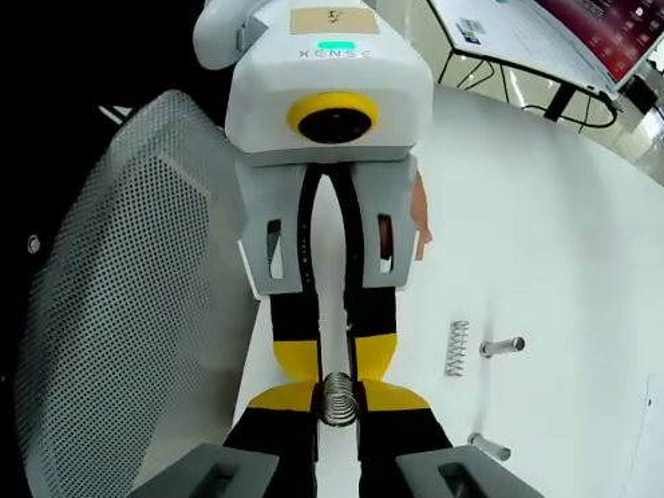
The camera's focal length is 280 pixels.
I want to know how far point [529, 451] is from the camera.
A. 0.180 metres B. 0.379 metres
A
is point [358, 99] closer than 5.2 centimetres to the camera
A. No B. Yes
A
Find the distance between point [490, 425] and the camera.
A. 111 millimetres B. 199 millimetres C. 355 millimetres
B
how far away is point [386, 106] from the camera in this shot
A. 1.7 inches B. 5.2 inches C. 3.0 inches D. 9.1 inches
C
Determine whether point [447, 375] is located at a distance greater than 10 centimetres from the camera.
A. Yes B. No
A
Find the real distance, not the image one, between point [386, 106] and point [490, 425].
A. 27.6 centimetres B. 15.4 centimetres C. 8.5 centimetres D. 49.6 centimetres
A
